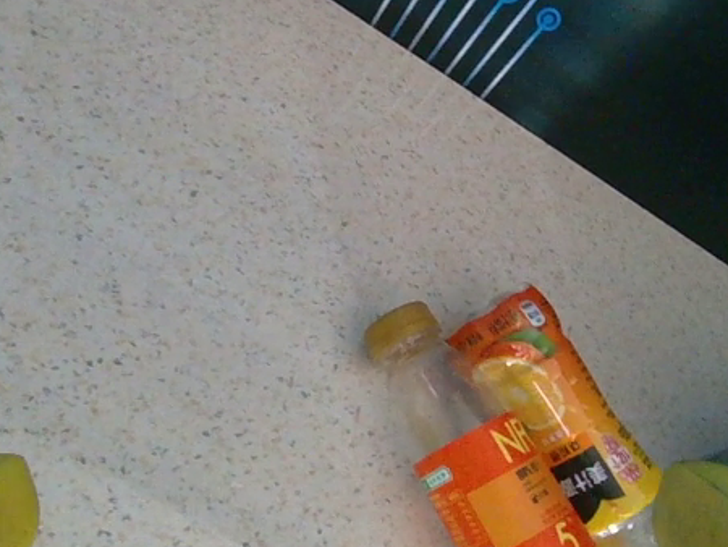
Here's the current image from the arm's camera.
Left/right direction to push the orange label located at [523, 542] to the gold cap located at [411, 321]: left.
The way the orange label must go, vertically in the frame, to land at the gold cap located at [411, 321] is up.
